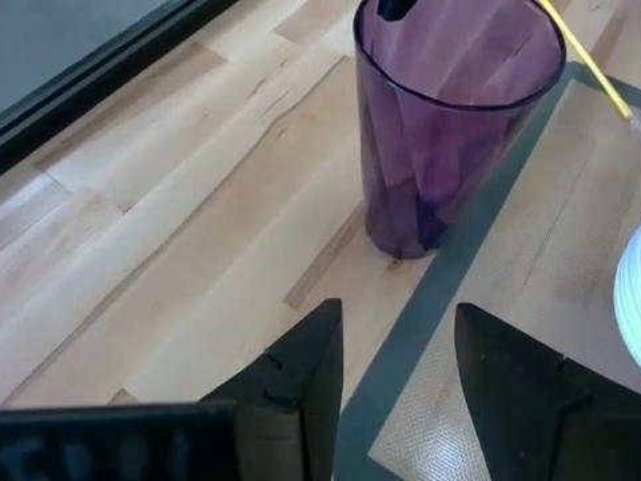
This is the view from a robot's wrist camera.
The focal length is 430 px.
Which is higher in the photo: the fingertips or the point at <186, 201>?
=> the point at <186, 201>
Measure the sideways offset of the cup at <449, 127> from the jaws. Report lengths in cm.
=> 2.3 cm right
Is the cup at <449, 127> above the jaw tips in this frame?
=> yes
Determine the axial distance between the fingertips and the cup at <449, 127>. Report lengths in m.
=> ~0.080 m
